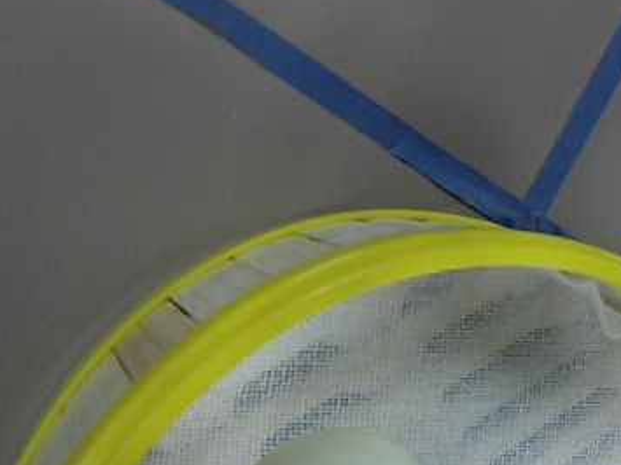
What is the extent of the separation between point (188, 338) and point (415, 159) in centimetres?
10.1

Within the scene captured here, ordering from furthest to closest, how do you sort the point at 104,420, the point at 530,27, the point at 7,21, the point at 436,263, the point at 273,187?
the point at 530,27
the point at 273,187
the point at 7,21
the point at 436,263
the point at 104,420

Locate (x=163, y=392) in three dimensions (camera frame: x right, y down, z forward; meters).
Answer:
(-0.028, 0.031, 0.158)

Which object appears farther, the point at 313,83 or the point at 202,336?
the point at 313,83

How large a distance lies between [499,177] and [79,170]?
121mm

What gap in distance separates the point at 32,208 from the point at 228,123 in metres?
0.053

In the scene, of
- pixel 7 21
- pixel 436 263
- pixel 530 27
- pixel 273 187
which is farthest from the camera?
pixel 530 27

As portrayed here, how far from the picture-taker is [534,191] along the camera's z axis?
0.251m

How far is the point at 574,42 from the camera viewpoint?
0.826 feet

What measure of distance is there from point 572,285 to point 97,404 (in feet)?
0.399

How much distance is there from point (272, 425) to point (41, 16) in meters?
0.113

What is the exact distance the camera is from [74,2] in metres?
0.205

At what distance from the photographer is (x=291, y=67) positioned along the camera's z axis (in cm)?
22.3

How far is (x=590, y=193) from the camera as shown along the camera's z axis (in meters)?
0.258

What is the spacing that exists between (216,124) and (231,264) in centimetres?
3.9

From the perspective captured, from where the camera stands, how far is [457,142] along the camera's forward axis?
241 millimetres

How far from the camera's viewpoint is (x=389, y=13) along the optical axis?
9.09 inches

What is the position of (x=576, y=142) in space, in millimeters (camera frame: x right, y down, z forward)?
(85, -29, 255)

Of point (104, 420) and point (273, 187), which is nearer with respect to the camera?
point (104, 420)

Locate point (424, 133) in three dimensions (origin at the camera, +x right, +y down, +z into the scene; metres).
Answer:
(0.033, -0.029, 0.237)

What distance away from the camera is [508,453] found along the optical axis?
221mm

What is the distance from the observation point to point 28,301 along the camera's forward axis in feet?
0.675

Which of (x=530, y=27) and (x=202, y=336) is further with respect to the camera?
(x=530, y=27)
